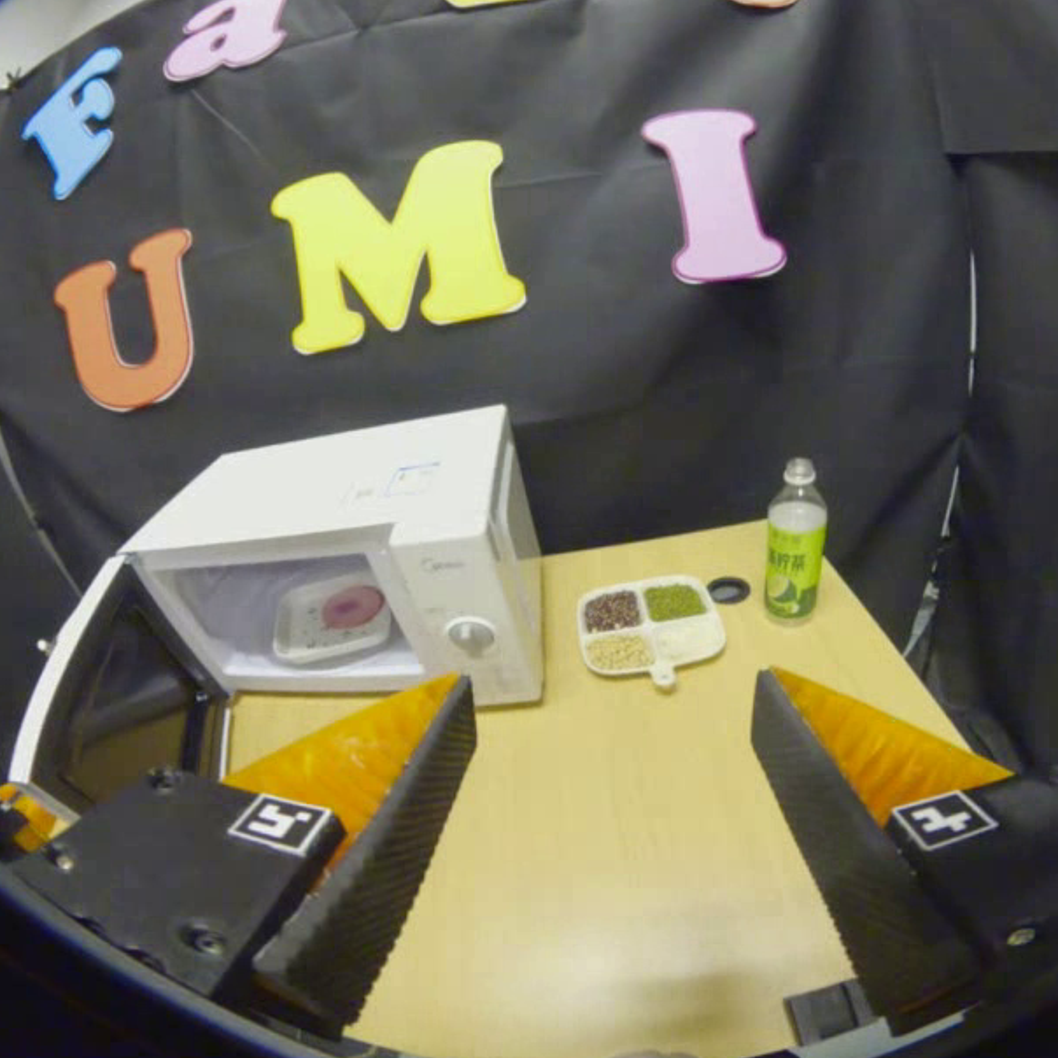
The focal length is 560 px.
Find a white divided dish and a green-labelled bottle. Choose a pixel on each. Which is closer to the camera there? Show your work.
White divided dish: at (629, 643), depth: about 59.2 cm
Green-labelled bottle: at (801, 508), depth: about 52.6 cm
Compare the depths: 52.6 < 59.2
Closer to the camera: green-labelled bottle
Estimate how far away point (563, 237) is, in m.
0.737
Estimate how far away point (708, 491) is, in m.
0.904
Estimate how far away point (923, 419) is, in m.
0.850
